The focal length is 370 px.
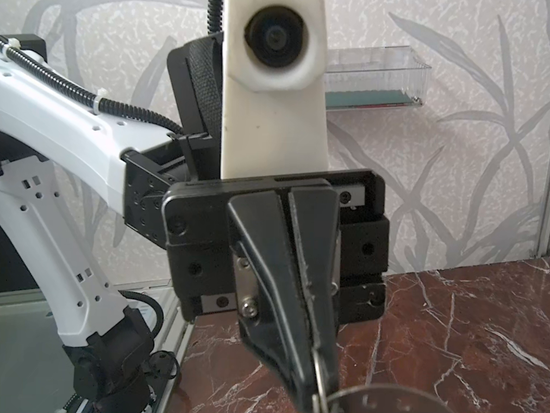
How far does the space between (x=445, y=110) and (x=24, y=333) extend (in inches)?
34.42

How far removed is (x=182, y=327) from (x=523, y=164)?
2.355ft

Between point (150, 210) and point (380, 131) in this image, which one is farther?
point (380, 131)

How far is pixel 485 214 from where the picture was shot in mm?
727

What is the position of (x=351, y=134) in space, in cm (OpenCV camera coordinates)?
(14.9, -12.8, 69.4)

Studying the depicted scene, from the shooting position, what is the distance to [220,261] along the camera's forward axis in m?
0.171

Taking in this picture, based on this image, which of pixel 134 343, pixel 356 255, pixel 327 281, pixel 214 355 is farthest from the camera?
pixel 214 355

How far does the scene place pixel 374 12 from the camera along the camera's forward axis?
2.021ft

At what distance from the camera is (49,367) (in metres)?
0.641

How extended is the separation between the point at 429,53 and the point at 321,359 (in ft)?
2.177

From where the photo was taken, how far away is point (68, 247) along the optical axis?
429 millimetres

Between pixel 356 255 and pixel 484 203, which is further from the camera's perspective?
pixel 484 203

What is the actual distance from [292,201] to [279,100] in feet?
0.129

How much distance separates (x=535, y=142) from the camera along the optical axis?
2.190 feet

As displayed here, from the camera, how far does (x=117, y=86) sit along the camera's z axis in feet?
2.271

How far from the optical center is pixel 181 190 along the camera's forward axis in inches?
6.30

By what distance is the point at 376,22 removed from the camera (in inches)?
24.46

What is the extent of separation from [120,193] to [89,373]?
0.264 m

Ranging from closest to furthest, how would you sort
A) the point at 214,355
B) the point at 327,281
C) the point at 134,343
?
the point at 327,281 → the point at 134,343 → the point at 214,355

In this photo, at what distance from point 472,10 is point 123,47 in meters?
0.598

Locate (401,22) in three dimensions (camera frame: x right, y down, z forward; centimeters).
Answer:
(22.1, -29.6, 61.8)

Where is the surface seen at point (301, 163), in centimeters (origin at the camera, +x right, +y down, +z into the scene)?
(1.3, -1.9, 17.4)

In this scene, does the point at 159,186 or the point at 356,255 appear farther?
the point at 159,186
